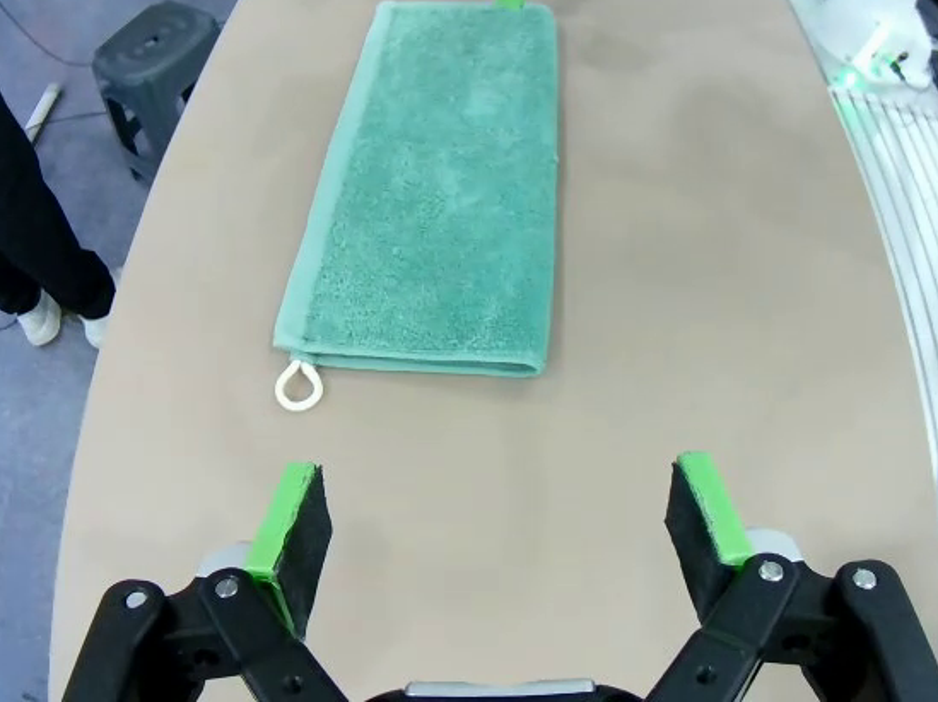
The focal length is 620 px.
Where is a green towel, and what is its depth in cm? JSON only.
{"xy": [424, 262], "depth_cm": 40.6}
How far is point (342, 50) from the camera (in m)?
0.508
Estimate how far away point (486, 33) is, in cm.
51.5
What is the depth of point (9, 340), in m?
1.270
